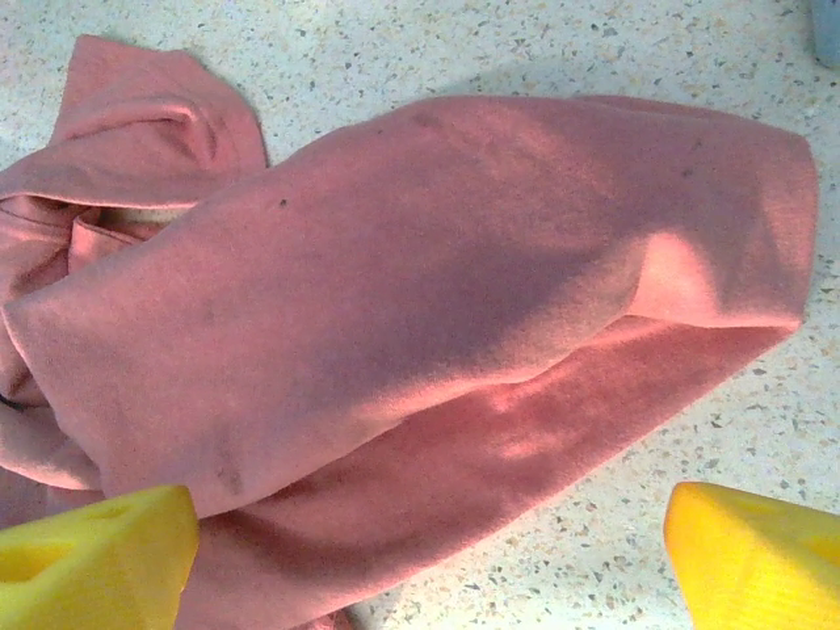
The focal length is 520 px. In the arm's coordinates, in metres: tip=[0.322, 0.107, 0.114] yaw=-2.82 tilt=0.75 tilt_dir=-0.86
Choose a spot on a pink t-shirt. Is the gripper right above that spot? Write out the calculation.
Pink t-shirt: pixel (433, 289)
Where the gripper would land: (518, 473)
Gap right in the picture ≈ -0.016 m
Gap up in the picture ≈ 0.057 m
Picture right, in the arm's axes = (cos(yaw), sin(yaw)) = (cos(-2.82), sin(-2.82)) = (-0.949, -0.316)
Picture up, in the arm's axes = (-sin(yaw), cos(yaw)) = (0.316, -0.949)
Move = gap right × picture right + gap up × picture up = -0.016 × (-0.949, -0.316) + 0.057 × (0.316, -0.949) = (0.033, -0.049) m
Goal = tip + move = (0.322, 0.107) + (0.033, -0.049) = (0.355, 0.058) m
Distance to move = √(0.033² + (-0.049)²) = 0.059 m
Lined up (within 0.02 m)? 0.059 ≥ 0.02, so no
